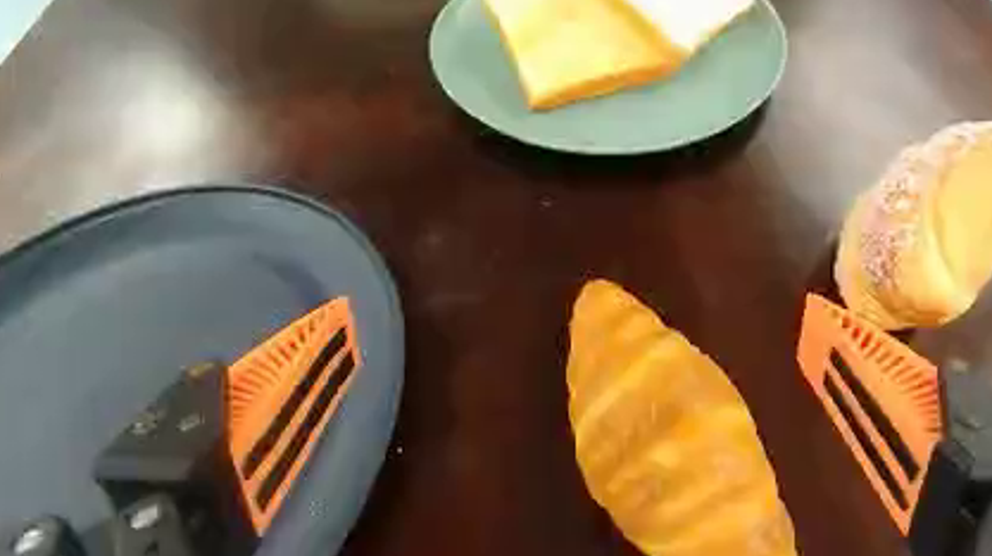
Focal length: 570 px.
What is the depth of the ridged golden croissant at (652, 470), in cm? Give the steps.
Actual size ≈ 6.3 cm
Edges: (593, 495), (754, 430)
Size in the image = sqrt((754 - 593)^2 + (495 - 430)^2) = 174 px
Depth = focal length * actual size / size in the image = 570 * 6.3 / 174 = 20.6 cm
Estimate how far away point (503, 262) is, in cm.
30.4
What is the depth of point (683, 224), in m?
0.32
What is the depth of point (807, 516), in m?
0.22
